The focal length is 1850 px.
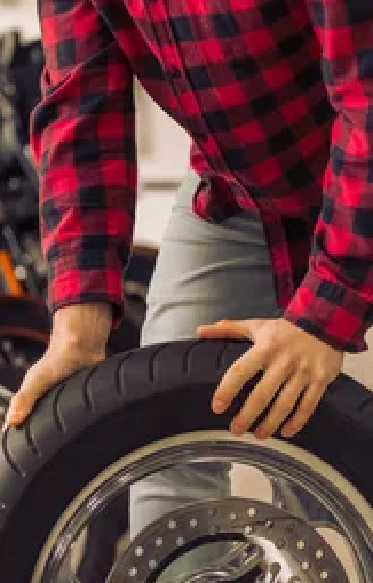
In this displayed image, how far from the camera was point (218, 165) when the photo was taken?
2.28 metres

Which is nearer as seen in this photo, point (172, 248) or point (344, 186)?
point (344, 186)

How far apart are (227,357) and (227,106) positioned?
0.31 m

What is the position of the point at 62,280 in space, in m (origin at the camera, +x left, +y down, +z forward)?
(0.16, -0.01, 2.32)

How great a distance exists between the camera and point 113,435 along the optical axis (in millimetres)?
2102

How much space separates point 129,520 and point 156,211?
62.5 ft

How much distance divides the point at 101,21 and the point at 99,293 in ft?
1.15

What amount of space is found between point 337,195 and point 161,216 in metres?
19.0

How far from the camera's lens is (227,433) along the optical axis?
2.13 meters

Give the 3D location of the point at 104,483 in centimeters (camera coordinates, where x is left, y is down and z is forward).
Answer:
(9, 22, 211)

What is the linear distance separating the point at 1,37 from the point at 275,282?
10.9 ft

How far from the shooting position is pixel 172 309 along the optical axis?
243 centimetres

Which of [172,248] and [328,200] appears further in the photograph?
[172,248]

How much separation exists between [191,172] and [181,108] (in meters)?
0.24

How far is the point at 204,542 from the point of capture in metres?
2.17

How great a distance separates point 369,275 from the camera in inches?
81.0

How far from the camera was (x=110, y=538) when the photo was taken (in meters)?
2.43

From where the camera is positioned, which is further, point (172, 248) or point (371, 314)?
point (172, 248)

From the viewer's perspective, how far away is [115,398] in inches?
82.5

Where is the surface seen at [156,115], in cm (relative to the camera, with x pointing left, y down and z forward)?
(39, -232, 2430)

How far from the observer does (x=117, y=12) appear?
7.49 ft
